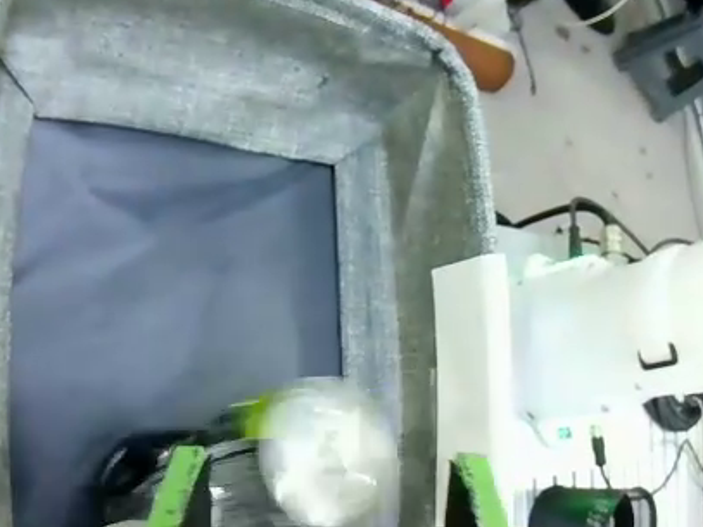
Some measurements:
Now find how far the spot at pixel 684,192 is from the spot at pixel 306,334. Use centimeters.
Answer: 232.2 centimeters
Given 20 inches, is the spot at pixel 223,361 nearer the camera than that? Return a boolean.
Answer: true
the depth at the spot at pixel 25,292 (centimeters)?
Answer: 24.4 centimeters
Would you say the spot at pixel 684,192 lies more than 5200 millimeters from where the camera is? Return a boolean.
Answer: false
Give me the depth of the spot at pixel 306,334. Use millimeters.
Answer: 314 millimeters
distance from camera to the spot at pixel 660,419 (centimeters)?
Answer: 64.8 centimeters
